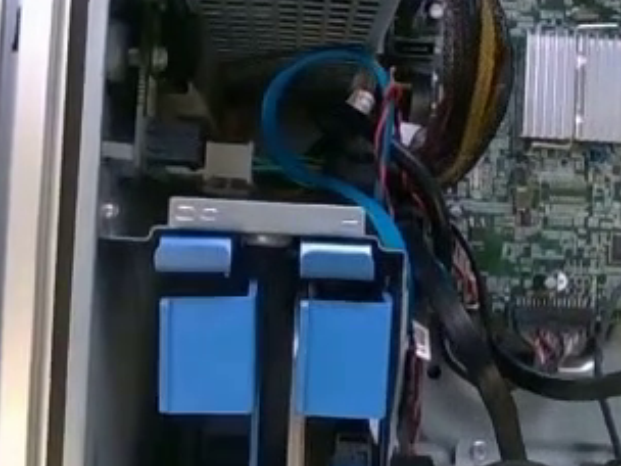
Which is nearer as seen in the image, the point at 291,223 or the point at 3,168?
the point at 291,223

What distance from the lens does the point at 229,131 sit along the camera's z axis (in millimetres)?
253

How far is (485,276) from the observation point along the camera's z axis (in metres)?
0.317

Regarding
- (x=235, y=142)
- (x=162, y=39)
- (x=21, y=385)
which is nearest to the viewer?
(x=162, y=39)

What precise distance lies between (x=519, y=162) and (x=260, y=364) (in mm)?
172

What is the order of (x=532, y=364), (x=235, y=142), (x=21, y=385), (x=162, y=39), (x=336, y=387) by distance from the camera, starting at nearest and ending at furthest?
(x=336, y=387) < (x=162, y=39) < (x=235, y=142) < (x=532, y=364) < (x=21, y=385)

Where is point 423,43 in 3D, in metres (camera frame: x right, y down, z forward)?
(0.044, -0.073, 0.313)

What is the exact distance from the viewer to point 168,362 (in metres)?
0.180

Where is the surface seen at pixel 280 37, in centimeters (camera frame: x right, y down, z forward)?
(-0.8, -5.4, 22.6)

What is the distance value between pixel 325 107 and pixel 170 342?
106 mm

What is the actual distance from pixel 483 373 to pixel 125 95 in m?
0.116

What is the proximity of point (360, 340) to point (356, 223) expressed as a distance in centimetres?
2.6

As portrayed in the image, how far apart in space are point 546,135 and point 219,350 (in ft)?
0.606

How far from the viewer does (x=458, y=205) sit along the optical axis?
0.309 metres

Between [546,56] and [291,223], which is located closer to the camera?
[291,223]

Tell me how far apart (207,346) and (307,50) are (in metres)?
0.099

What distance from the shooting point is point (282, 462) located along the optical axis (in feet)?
0.636

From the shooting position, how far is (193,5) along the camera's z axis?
0.201 metres

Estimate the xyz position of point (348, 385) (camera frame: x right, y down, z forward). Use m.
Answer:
(0.008, 0.034, 0.181)

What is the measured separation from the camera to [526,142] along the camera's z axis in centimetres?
31.9

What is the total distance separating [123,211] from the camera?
0.188m

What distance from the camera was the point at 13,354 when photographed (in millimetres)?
338

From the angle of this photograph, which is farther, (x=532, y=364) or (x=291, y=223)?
(x=532, y=364)
